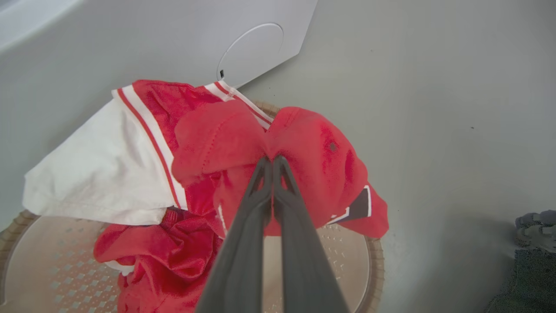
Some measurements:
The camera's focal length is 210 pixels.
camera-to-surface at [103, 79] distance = 0.195 m
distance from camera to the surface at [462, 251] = 0.362 m
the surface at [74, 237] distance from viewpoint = 0.222 m
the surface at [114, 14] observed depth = 0.153 m
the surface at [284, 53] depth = 0.355 m
